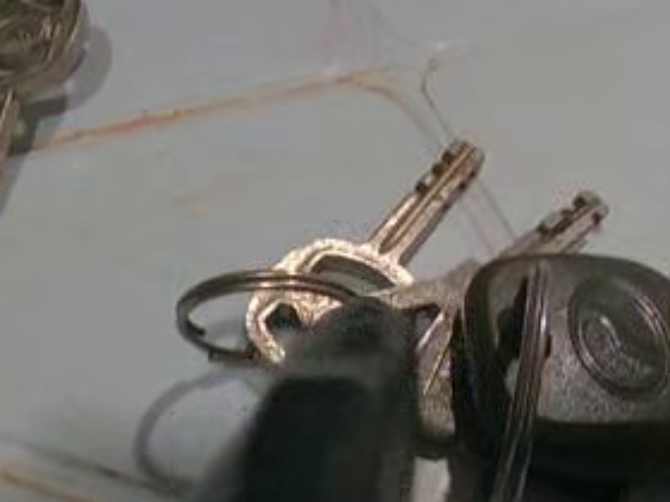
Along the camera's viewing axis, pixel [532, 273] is 117 millimetres out.
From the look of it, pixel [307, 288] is 125 millimetres from the camera.
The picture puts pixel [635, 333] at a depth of 112 millimetres.
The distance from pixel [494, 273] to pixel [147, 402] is 44 millimetres.
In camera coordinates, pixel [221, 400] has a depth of 118 millimetres.
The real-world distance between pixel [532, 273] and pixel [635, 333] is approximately 14 millimetres.
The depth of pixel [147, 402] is 118 millimetres.
